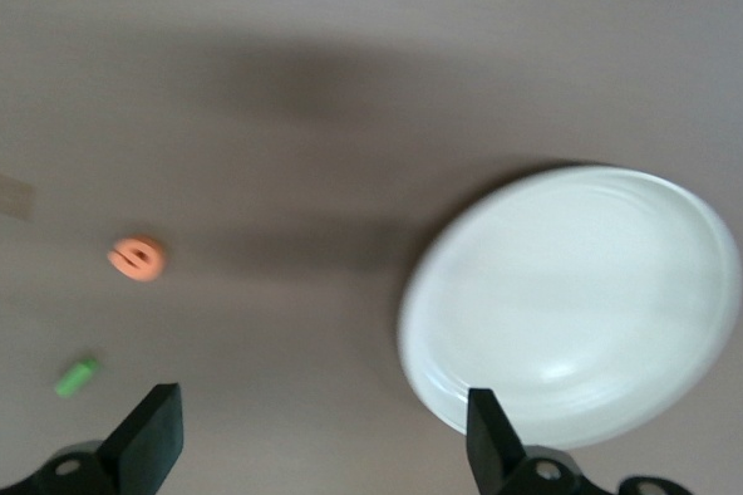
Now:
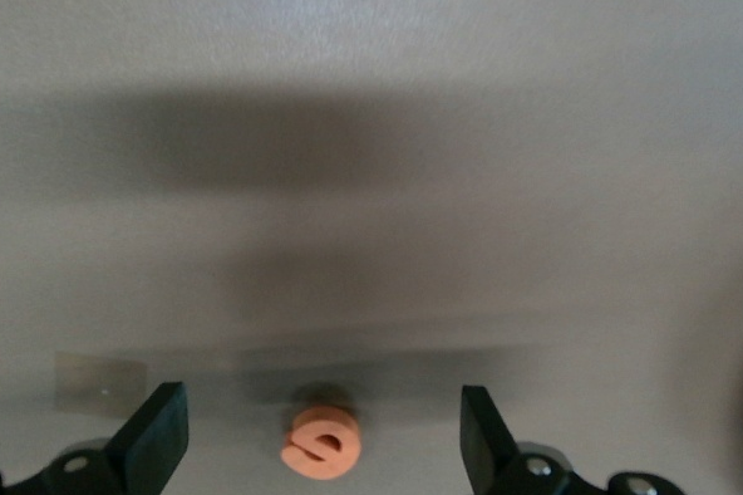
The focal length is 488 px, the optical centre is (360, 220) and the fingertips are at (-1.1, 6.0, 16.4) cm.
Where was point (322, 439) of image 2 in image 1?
[136, 253]
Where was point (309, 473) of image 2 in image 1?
[126, 271]
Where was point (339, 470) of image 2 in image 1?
[145, 274]
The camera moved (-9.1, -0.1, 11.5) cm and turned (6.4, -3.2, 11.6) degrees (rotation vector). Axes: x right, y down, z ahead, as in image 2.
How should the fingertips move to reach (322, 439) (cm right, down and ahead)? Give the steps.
In image 1: (136, 253)
Lens distortion: small
Without the rotation = (136, 253) rotated by (-6.4, 3.2, -11.6) degrees = (181, 348)
Disparity in x = 181 - 322 = -141 px
Pixels from centre = 181 - 360 = -179 px
Depth = (focal length · move right - pixels from centre · move ahead) / disparity = (488 · (-9.1) - (-179) · 11.5) / (-141) = (-4440.8 - (-2058.5)) / (-141) = -2382.3 / (-141) = 16.9 cm
Right of the camera = (x - centre x) · depth / focal length = (322 - 360) · 16.9 / 488 = -1.3 cm
Down from the camera = (y - centre y) · depth / focal length = (439 - 220) · 16.9 / 488 = 7.6 cm
From the fingertips = (right, down, depth) - fingertips = (-1.3, 7.6, 16.9) - (-1.1, 6.0, 16.4) = (-0.2, 1.6, 0.5) cm
Between the fingers? maybe
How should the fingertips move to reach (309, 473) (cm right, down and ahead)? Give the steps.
In image 1: (126, 271)
Lens distortion: small
Without the rotation = (126, 271) rotated by (-6.4, 3.2, -11.6) degrees = (174, 368)
Disparity in x = 174 - 309 = -135 px
Pixels from centre = 174 - 360 = -186 px
Depth = (focal length · move right - pixels from centre · move ahead) / disparity = (488 · (-9.1) - (-186) · 11.5) / (-135) = (-4440.8 - (-2139)) / (-135) = -2301.8 / (-135) = 17.1 cm
Right of the camera = (x - centre x) · depth / focal length = (309 - 360) · 17.1 / 488 = -1.8 cm
Down from the camera = (y - centre y) · depth / focal length = (473 - 220) · 17.1 / 488 = 8.9 cm
From the fingertips = (right, down, depth) - fingertips = (-1.8, 8.9, 17.1) - (-1.1, 6.0, 16.4) = (-0.7, 2.9, 0.7) cm
Between the fingers? no
